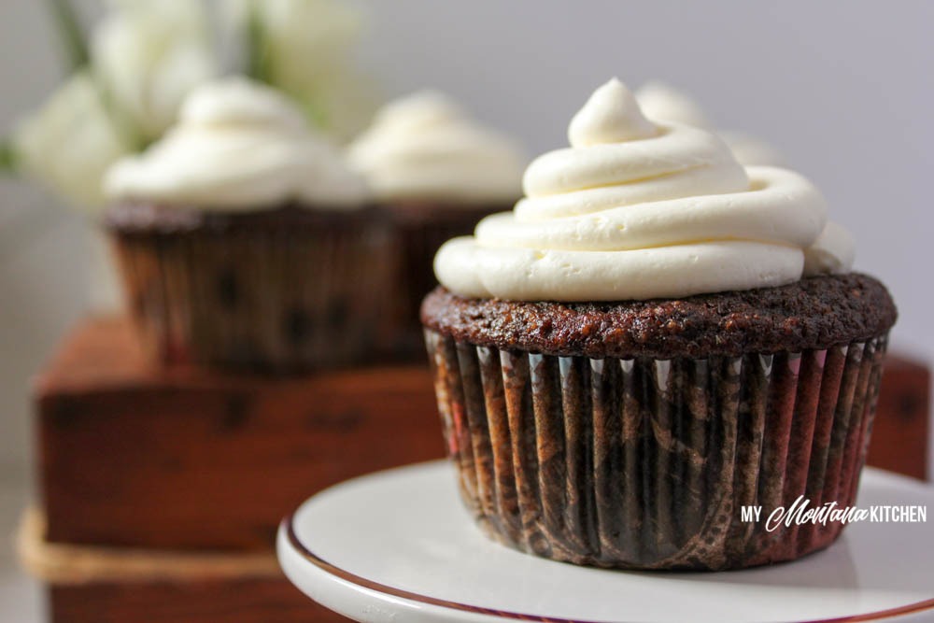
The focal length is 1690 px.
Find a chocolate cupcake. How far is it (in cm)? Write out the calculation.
Position in the image: (657, 353)
Edges: (533, 162), (791, 559)
Size in the image = sqrt((791 - 533)**2 + (559 - 162)**2) = 473 px
True size ~ 7.2 cm
Distance = focal length * true size / size in the image = 1690 * 7.2 / 473 = 25.7 cm
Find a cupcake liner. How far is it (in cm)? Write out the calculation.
Position in the image: (657, 449)
Edges: (447, 446), (866, 449)
Size in the image = sqrt((866 - 447)**2 + (449 - 446)**2) = 419 px
True size ~ 6.4 cm
Distance = focal length * true size / size in the image = 1690 * 6.4 / 419 = 25.8 cm
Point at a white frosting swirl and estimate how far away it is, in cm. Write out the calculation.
Position in the image: (643, 217)
Edges: (438, 253), (825, 208)
Size in the image = sqrt((825 - 438)**2 + (253 - 208)**2) = 390 px
True size ~ 6.0 cm
Distance = focal length * true size / size in the image = 1690 * 6.0 / 390 = 26.0 cm
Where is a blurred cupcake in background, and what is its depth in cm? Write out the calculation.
Position in the image: (248, 237)
Edges: (170, 131), (344, 363)
Size in the image = sqrt((344 - 170)**2 + (363 - 131)**2) = 290 px
True size ~ 7.0 cm
Distance = focal length * true size / size in the image = 1690 * 7.0 / 290 = 40.8 cm
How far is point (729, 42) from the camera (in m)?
0.487
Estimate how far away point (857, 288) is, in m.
0.262
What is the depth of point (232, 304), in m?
0.404
